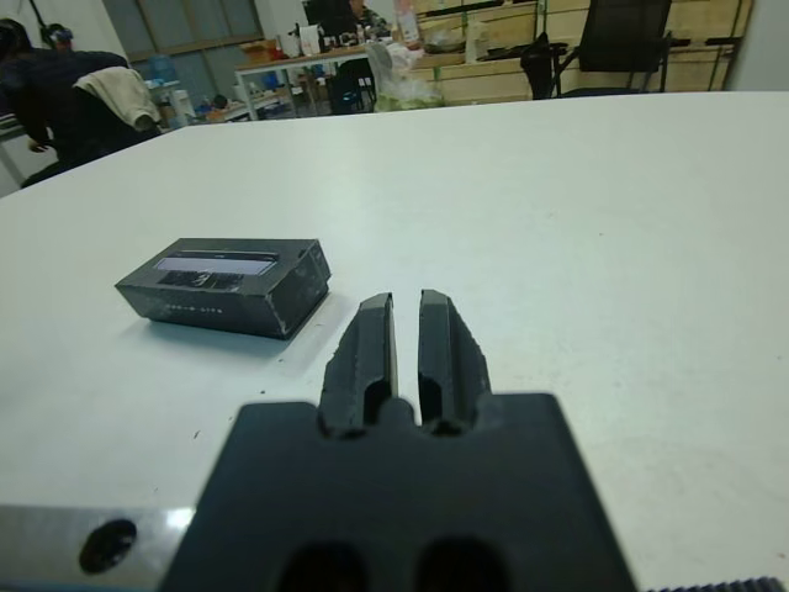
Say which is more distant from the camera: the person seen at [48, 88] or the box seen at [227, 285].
the person
